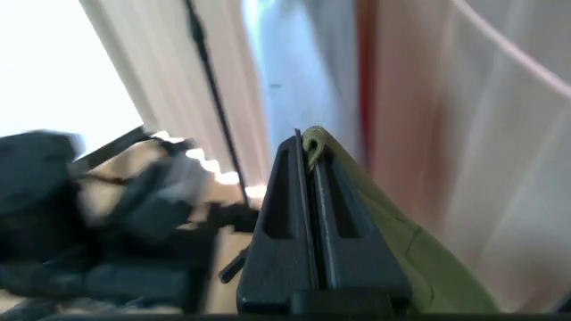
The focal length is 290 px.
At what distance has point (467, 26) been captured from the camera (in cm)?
41.2

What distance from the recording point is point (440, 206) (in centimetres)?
65.2

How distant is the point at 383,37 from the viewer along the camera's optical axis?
0.495 meters

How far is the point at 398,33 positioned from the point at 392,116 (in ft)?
0.545

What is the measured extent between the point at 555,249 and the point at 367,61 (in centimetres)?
49.5

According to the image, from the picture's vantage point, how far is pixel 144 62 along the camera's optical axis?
1092 mm

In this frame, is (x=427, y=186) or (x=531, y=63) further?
(x=427, y=186)

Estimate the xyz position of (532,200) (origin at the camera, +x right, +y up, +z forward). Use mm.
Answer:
(438, -66, 508)

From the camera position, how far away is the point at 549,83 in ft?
1.298

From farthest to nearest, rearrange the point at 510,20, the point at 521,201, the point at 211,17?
the point at 211,17 > the point at 521,201 > the point at 510,20

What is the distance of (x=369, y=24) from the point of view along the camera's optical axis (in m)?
0.496

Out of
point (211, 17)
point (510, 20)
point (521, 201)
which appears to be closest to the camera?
point (510, 20)

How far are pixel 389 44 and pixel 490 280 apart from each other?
24.10 inches

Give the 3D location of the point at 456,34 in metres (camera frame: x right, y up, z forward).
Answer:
(0.255, 0.192, 0.426)

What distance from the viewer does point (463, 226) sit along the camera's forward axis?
64.4 centimetres

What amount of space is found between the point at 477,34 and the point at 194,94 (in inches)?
33.79

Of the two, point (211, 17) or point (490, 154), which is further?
point (211, 17)

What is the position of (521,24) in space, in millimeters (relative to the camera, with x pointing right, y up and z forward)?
(310, 183, 376)

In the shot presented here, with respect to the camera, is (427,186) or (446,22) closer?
(446,22)

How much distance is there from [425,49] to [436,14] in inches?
2.14

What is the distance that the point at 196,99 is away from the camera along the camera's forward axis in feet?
3.398

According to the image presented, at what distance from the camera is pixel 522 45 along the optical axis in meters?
0.388

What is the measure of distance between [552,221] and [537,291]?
8.42 inches
